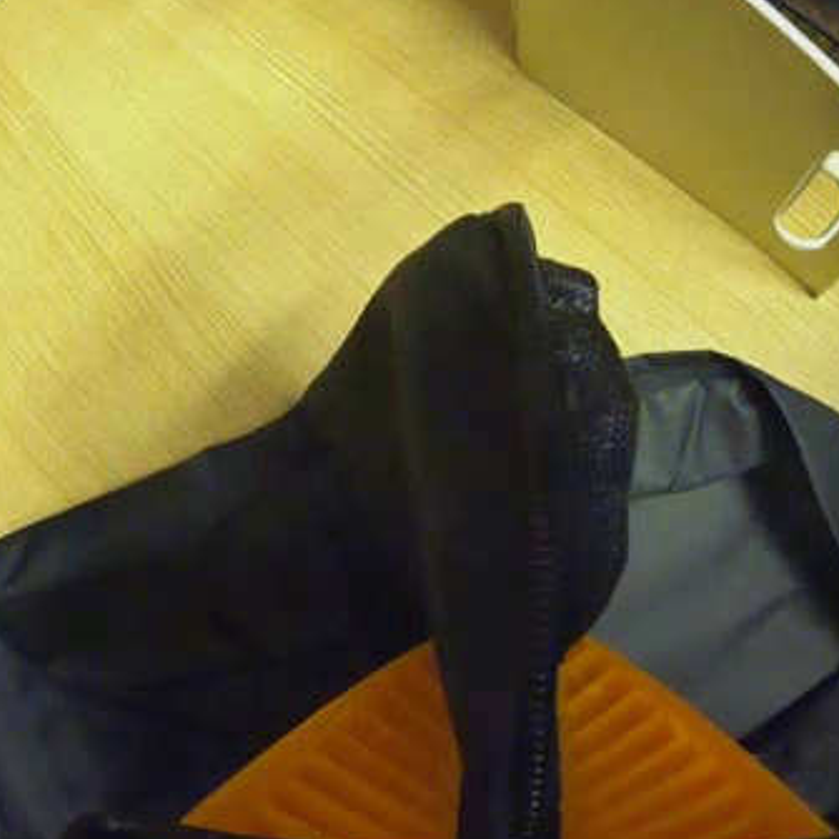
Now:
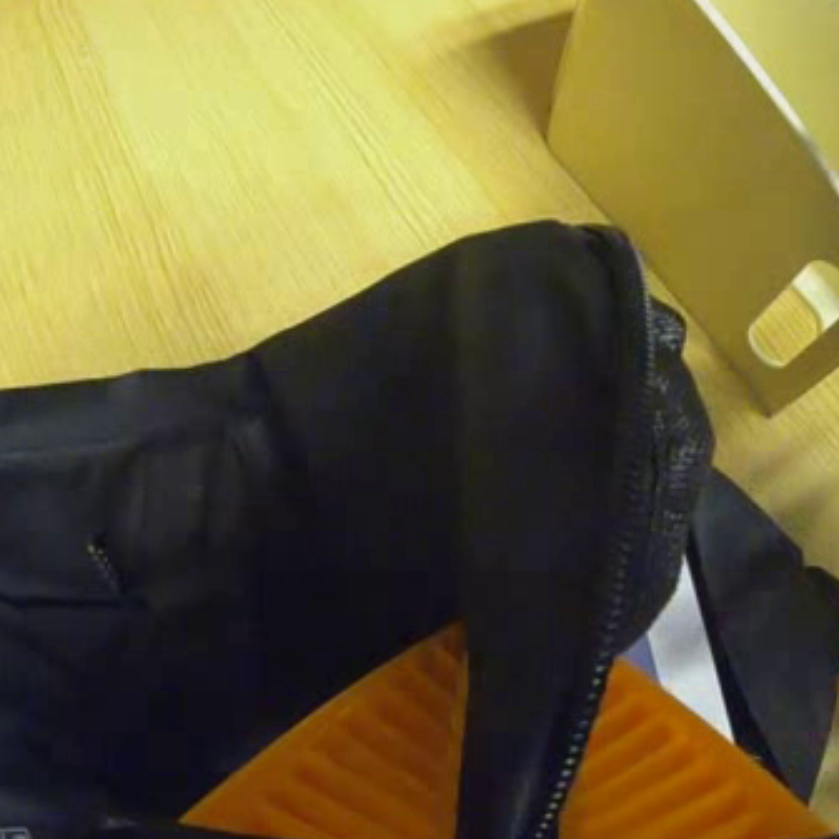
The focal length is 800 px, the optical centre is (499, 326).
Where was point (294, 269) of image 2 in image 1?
[310, 268]
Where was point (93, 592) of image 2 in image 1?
[235, 649]
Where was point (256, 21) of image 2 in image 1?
[181, 18]
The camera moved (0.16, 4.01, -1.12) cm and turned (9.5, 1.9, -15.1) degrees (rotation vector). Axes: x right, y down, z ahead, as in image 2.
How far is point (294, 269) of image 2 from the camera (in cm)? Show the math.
Same point in image 1: (310, 268)
Lens distortion: too large to triangulate
Estimated depth: about 41.0 cm
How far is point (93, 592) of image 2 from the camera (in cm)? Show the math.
Same point in image 1: (235, 649)
Lens distortion: too large to triangulate
Estimated depth: about 26.4 cm
